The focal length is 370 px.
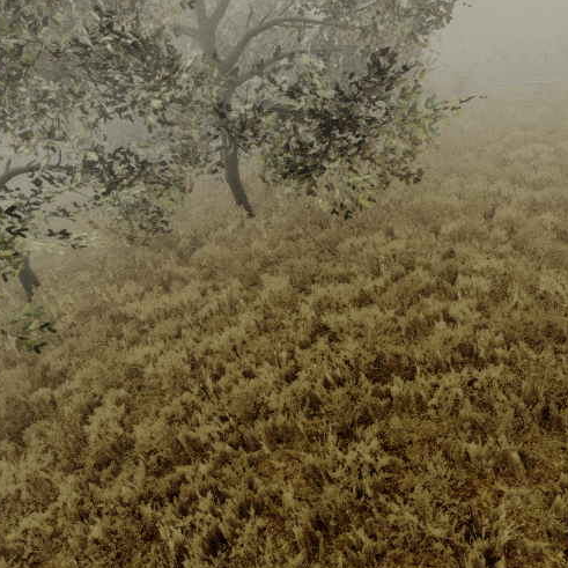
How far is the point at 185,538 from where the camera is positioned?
3669mm

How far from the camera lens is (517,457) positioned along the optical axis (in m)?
3.51

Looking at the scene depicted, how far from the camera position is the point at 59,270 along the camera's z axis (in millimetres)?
11107

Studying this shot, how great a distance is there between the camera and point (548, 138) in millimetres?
10542

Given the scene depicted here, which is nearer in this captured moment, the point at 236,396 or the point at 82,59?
the point at 236,396

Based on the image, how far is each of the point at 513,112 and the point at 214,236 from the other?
14.5m

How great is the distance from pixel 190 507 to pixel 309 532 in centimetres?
123

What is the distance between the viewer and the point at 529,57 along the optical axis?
102 feet

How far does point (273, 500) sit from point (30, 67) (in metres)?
6.15

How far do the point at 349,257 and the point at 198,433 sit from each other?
441cm

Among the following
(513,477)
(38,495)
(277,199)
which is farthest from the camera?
(277,199)

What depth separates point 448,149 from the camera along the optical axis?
11936 millimetres

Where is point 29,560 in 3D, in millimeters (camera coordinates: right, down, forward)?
(-2531, 2732, 3900)

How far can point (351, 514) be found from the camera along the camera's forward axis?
360 centimetres

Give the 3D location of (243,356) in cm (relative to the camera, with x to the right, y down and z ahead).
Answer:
(-60, 106, 560)

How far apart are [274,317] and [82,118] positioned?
15.5ft

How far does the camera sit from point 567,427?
3943mm

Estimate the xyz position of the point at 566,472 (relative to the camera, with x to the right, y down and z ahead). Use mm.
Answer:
(2484, 1644, 3394)

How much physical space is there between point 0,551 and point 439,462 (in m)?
4.69

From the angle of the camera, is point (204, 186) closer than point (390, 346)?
No

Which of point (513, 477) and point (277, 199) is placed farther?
point (277, 199)

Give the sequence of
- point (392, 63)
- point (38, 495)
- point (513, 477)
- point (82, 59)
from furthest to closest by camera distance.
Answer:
point (392, 63) > point (82, 59) > point (38, 495) > point (513, 477)

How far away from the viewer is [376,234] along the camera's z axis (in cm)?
770
